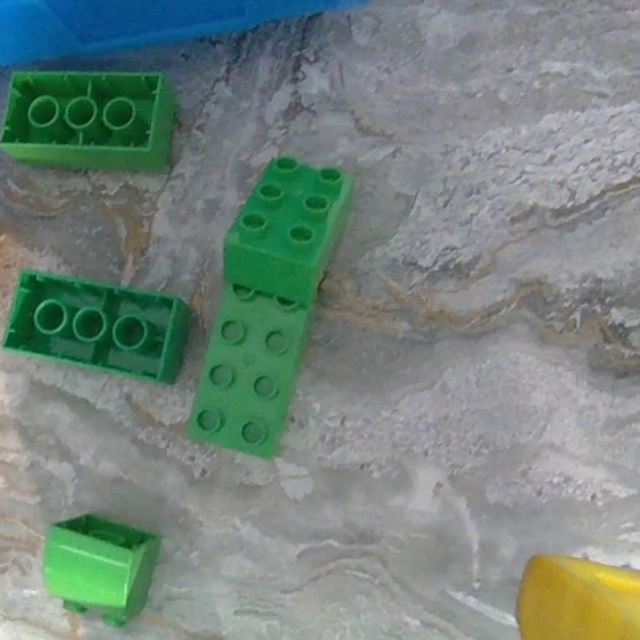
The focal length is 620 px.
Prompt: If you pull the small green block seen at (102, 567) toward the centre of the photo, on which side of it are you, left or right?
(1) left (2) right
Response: 2

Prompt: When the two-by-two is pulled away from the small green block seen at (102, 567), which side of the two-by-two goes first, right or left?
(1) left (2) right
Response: 2

